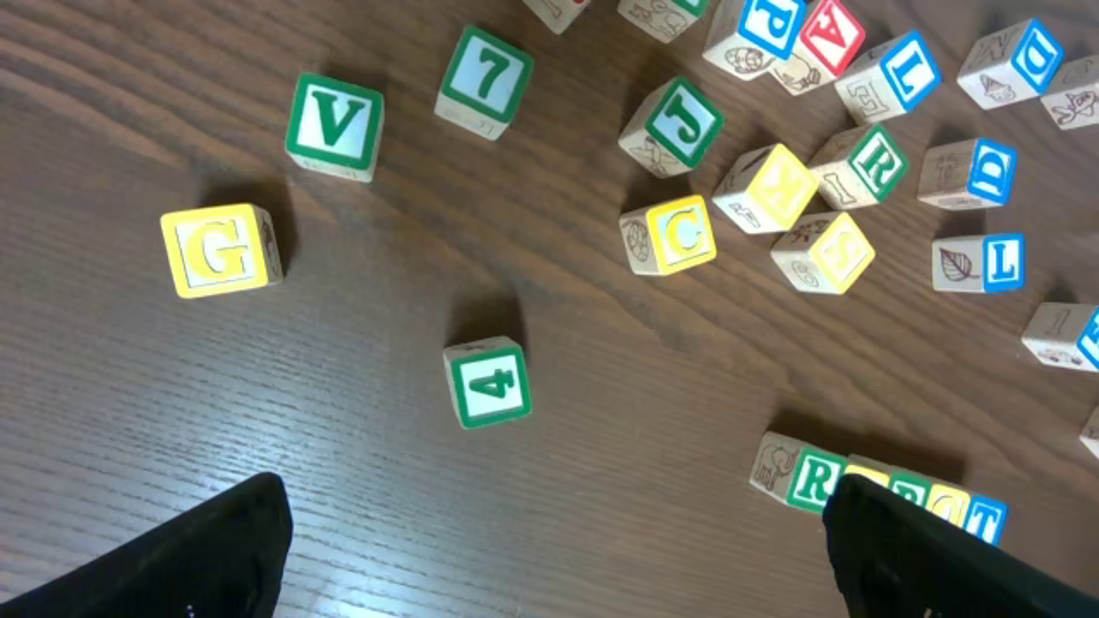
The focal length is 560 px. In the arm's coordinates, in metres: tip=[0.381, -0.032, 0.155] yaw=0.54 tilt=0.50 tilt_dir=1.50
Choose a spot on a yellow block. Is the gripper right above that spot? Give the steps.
Yellow block: pixel (680, 230)
Where the gripper would land: (447, 375)
Error right in the image ≈ 0.102 m
Error up in the image ≈ 0.061 m
Image right, in the arm's axes = (cos(yaw), sin(yaw)) = (cos(0.54), sin(0.54)) = (0.858, 0.514)
Image up, in the arm's axes = (-sin(yaw), cos(yaw)) = (-0.514, 0.858)
Move = error right · image right + error up · image up = 0.102 · (0.858, 0.514) + 0.061 · (-0.514, 0.858) = (0.056, 0.105) m
New position = tip + move = (0.381, -0.032) + (0.056, 0.105) = (0.437, 0.073) m
Distance to move = √(0.056² + 0.105²) = 0.119 m
Lined up (within 0.02 m)? 0.119 ≥ 0.02, so no
